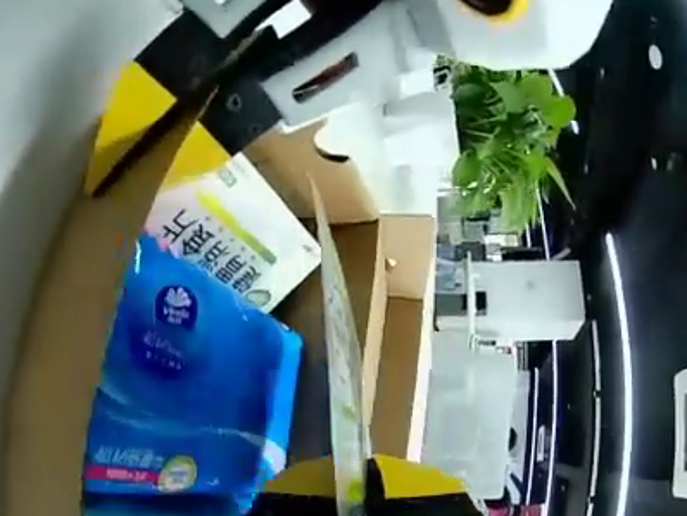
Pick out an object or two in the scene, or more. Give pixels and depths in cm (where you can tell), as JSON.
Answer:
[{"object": "green potted plant", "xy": [511, 132], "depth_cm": 53.9}, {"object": "tissue pack", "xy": [183, 373], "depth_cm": 12.4}, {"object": "pouch", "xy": [340, 373]}, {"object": "box", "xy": [45, 442]}]

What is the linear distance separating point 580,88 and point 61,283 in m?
5.389

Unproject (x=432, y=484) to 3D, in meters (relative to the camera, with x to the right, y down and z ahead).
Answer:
(0.024, 0.060, 0.082)

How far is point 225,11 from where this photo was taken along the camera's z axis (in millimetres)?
87

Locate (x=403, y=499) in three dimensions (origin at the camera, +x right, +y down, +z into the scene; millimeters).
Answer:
(15, 60, 75)

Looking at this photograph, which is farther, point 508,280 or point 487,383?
point 508,280

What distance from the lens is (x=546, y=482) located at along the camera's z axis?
4393 millimetres

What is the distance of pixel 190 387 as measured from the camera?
12.6 centimetres

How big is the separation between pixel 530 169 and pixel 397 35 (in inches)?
20.98

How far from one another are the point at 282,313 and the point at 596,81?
489.3 cm

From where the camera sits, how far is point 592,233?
14.411 ft

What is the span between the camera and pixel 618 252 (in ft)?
11.632

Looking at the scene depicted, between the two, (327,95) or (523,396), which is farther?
(523,396)

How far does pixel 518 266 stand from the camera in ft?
17.538

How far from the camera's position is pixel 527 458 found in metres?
4.720

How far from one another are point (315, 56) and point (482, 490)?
1.087m

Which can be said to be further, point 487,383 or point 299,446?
point 487,383

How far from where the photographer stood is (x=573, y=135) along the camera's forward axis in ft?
14.177
